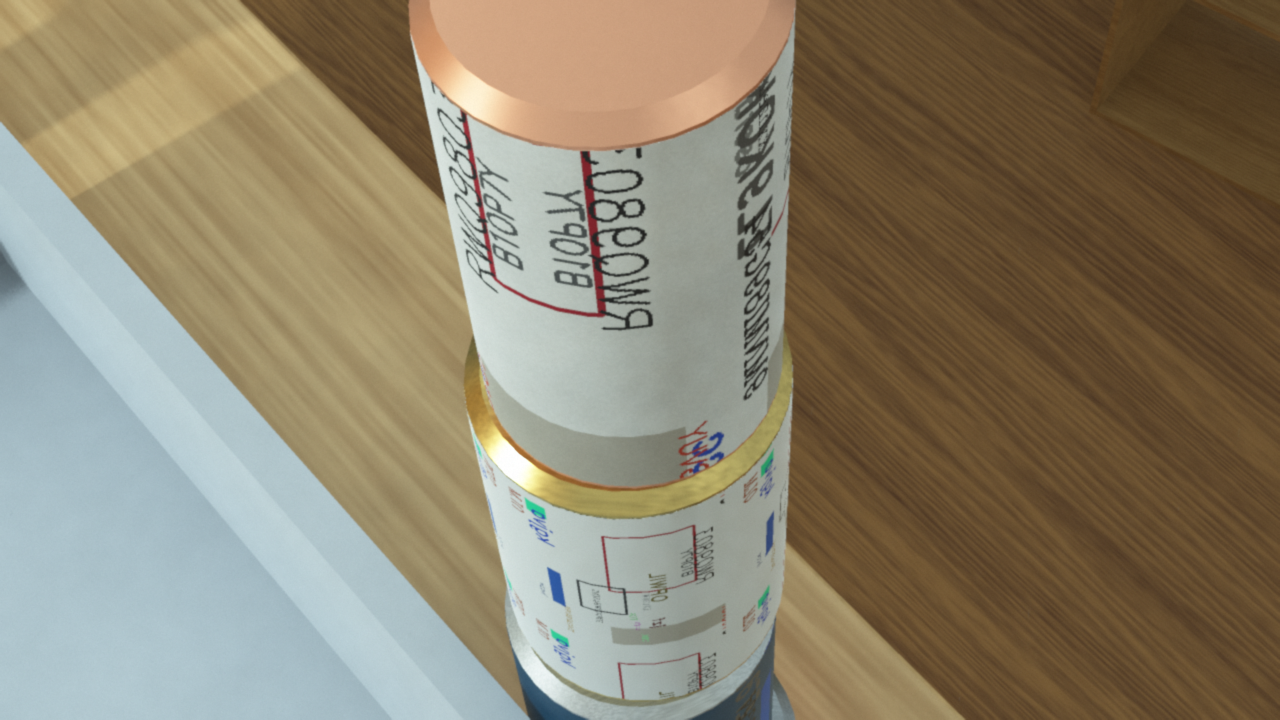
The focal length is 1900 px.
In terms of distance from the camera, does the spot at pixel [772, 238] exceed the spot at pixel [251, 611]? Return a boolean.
false
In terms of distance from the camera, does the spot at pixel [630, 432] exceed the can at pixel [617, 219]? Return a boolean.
true
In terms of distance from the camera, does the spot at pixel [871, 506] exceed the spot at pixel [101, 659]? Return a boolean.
true
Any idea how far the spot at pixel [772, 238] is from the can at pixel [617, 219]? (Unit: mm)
45 mm
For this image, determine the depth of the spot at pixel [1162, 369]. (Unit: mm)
1751 mm
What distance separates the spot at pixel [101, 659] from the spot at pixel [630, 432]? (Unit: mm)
352 mm
